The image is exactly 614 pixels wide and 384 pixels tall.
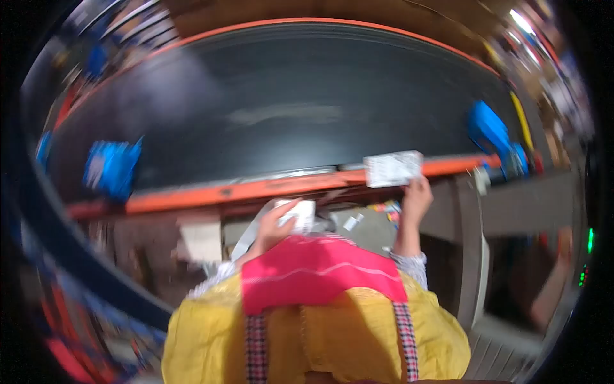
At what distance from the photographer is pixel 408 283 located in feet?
0.790

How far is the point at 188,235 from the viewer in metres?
1.189

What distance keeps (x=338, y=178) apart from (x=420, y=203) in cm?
27.9

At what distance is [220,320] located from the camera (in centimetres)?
18.2

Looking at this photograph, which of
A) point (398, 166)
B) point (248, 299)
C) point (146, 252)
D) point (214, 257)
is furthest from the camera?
point (146, 252)

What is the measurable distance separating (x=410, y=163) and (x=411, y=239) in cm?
17.3

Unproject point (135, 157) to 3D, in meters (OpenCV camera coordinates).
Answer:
(-0.642, -0.101, 0.552)

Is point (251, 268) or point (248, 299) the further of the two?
point (251, 268)

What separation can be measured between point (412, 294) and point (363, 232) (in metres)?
1.157

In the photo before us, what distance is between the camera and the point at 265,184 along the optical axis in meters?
0.595

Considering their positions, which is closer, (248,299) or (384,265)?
(248,299)

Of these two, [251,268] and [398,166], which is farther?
[398,166]

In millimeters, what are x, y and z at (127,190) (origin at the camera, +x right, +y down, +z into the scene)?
(-656, 23, 524)

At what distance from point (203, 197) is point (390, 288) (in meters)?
0.560

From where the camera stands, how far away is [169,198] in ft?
1.828

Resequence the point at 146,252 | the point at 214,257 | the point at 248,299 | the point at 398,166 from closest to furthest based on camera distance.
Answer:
the point at 248,299 < the point at 398,166 < the point at 214,257 < the point at 146,252

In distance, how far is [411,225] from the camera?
373 millimetres

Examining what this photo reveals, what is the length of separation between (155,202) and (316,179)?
1.887 ft

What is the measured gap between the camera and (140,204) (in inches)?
21.73

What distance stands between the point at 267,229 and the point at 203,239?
1.067 metres

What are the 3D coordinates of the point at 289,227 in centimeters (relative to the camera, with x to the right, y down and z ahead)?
(-2.5, 8.7, 39.1)

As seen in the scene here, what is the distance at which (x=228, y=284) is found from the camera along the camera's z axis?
0.243m

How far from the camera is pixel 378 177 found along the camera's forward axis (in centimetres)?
43.7
